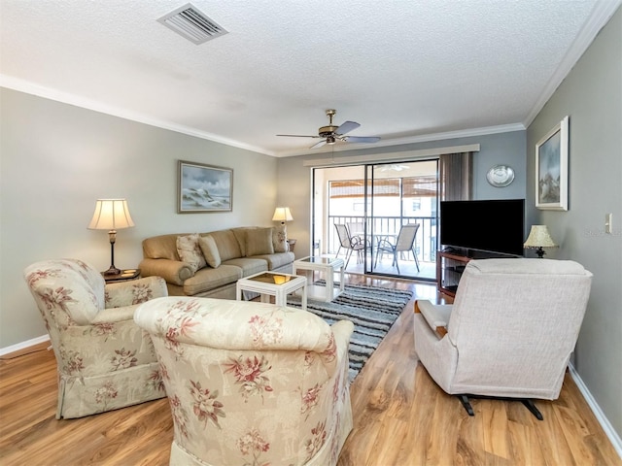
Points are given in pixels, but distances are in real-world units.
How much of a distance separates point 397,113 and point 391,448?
328 centimetres

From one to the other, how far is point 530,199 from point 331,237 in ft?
14.5

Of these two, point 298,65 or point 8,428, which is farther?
point 298,65

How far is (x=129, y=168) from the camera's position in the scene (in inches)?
140

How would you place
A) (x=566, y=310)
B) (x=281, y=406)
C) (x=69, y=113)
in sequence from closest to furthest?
(x=281, y=406)
(x=566, y=310)
(x=69, y=113)

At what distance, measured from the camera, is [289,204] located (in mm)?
6113

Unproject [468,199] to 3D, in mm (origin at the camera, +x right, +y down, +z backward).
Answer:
(2258, -479, -4375)

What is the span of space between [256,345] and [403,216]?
5.68 metres

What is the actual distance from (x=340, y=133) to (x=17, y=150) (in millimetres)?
2952

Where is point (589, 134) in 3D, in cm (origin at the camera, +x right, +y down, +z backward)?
(182, -64, -200)

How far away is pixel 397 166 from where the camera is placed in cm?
597

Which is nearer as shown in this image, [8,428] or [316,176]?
[8,428]

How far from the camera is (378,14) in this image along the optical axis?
1.78m

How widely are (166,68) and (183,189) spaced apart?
199cm

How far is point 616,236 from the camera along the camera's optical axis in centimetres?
164

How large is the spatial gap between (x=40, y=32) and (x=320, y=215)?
5.70m

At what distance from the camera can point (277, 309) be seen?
1.00 meters

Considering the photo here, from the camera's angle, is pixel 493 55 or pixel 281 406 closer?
pixel 281 406

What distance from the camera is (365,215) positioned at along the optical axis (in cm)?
554

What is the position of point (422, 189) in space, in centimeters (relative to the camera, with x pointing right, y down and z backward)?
(209, -81, -576)

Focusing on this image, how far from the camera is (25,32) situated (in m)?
1.96

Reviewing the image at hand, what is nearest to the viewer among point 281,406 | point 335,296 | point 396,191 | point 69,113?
point 281,406

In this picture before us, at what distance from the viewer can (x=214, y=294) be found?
3.51 meters
